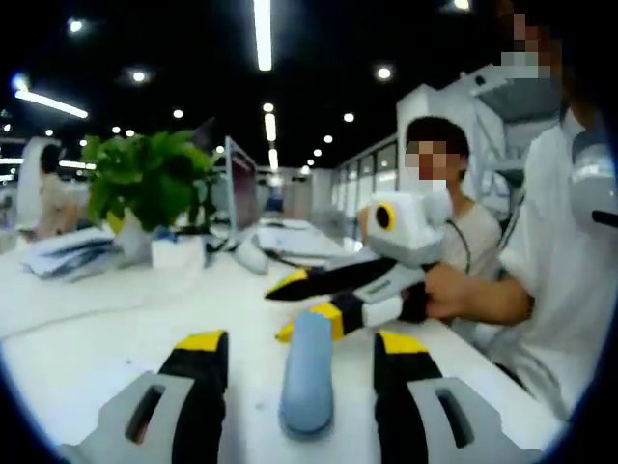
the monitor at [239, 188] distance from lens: 49.4cm
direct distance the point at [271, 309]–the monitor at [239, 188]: 36.8cm
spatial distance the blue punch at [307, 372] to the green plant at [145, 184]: 34.8cm
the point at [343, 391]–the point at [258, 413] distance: 5.8cm
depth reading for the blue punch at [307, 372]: 7.6cm
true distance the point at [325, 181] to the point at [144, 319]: 636.5cm
